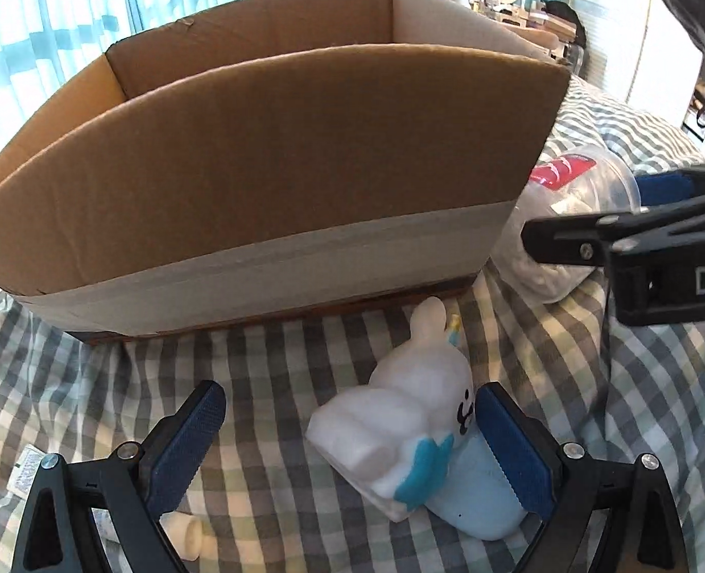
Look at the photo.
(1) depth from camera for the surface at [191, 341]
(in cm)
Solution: Close to 14 centimetres.
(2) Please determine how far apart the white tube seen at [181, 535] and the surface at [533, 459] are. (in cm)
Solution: Roughly 12 centimetres in a straight line.
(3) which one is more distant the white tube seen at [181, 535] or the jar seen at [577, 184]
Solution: The jar is farther.
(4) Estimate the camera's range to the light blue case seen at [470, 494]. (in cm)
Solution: Somewhere near 9 centimetres.
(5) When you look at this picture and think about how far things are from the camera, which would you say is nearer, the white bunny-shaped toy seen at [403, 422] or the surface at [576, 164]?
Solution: The white bunny-shaped toy seen at [403, 422], I think.
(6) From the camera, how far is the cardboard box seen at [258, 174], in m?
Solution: I'd estimate 0.06 metres.
